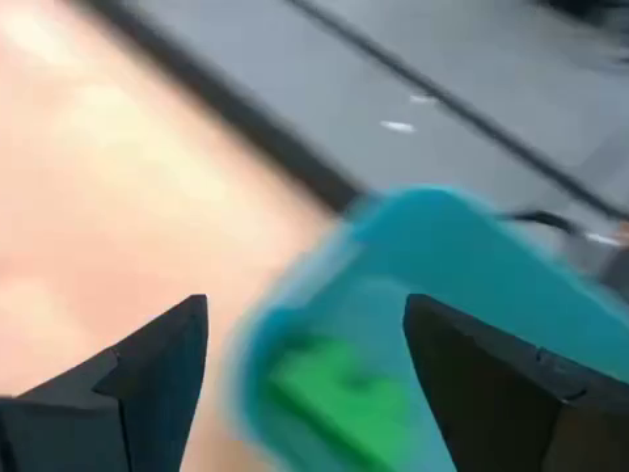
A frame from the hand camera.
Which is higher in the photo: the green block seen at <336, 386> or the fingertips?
In the photo, the fingertips appear higher than the green block seen at <336, 386>.
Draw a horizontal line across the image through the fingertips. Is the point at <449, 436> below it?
Yes.
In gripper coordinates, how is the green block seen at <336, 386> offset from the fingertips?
0.027 m right, 0.095 m down and 0.085 m forward to reach the green block seen at <336, 386>.
